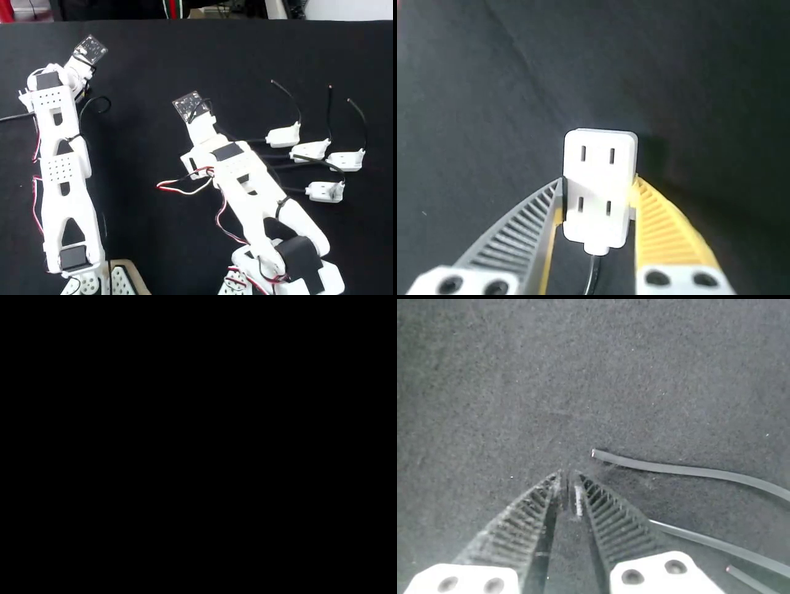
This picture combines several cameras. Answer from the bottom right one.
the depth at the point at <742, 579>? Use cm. It's 15.5 cm away.
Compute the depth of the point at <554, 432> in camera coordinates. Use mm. 147 mm.
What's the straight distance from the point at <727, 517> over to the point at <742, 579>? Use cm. Looks like 3.6 cm.
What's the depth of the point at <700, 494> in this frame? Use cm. Its depth is about 15.1 cm.
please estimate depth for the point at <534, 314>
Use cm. It's about 14.2 cm away.
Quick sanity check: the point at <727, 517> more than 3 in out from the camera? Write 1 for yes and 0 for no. 1
